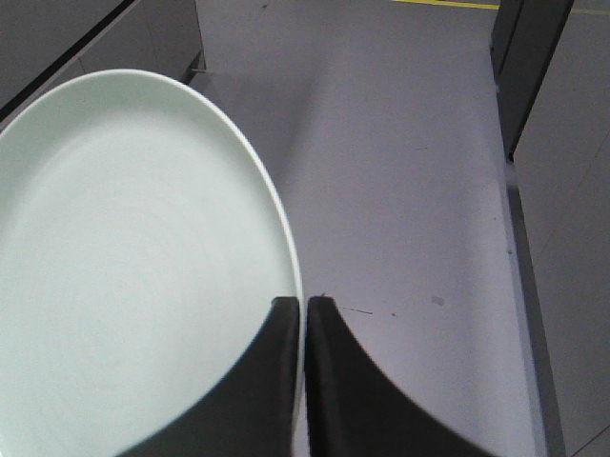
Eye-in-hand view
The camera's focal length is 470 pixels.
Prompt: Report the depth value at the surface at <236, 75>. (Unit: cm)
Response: Relative to the camera, the surface at <236, 75> sits at a depth of 210.1 cm.

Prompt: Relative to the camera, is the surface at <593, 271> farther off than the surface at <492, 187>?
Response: no

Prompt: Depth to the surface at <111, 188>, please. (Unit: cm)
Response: The surface at <111, 188> lies at roughly 18.9 cm from the camera.

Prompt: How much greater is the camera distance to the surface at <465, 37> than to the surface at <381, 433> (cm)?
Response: The difference in camera distance, the surface at <465, 37> minus the surface at <381, 433>, is 228.5 cm.

